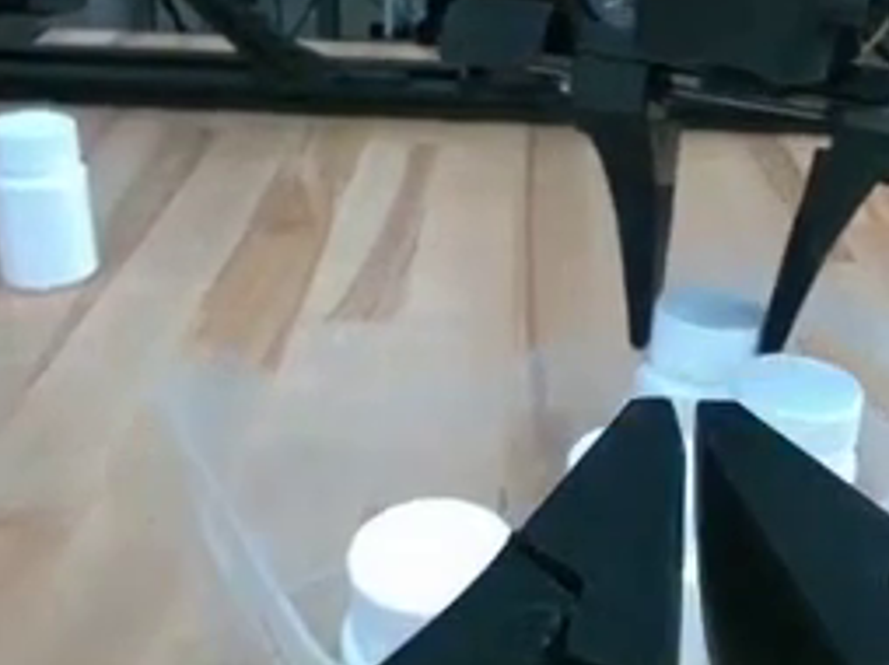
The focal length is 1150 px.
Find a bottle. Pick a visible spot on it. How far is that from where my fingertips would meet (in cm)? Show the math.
Where the fingertips would meet: pixel (715, 465), depth ≈ 10.9 cm
Bottle: pixel (36, 173), depth ≈ 48.1 cm
Ahead = object depth - fingertip depth = 48.1 - 10.9 = 37.2 cm
Right of the fingertips ≈ -25.0 cm
Down from the fingertips ≈ -6.0 cm
Total distance = √(ahead² + right² + down²) = √(37.2² + (-25.0)² + (-6.0)²) = 45.2 cm
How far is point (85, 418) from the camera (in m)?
0.41
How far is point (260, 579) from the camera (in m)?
0.33
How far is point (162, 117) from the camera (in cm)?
71.7
